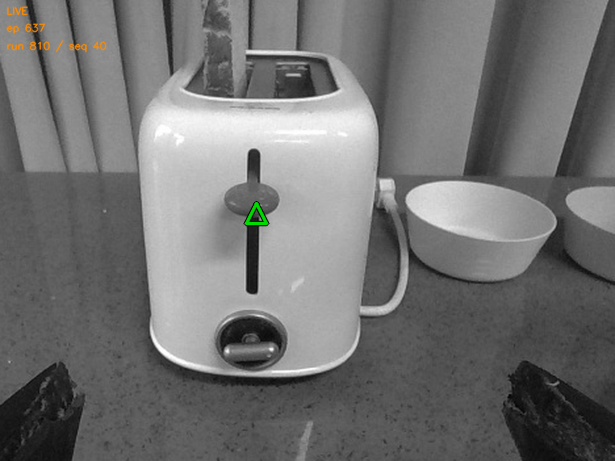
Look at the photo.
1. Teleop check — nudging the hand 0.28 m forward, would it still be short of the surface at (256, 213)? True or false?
False
